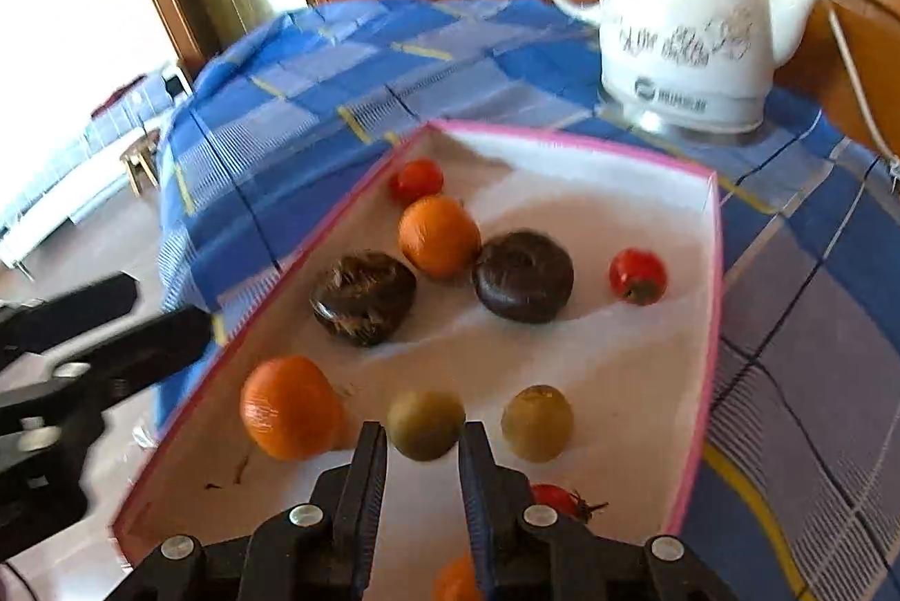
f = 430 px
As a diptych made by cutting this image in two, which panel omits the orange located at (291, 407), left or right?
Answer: right
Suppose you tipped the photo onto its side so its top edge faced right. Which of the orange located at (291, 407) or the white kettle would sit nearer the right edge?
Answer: the white kettle
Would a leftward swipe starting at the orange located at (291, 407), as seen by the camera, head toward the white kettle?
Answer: no
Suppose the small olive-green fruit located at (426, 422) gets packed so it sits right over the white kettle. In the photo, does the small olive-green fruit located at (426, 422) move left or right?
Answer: right
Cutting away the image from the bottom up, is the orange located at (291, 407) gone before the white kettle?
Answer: yes
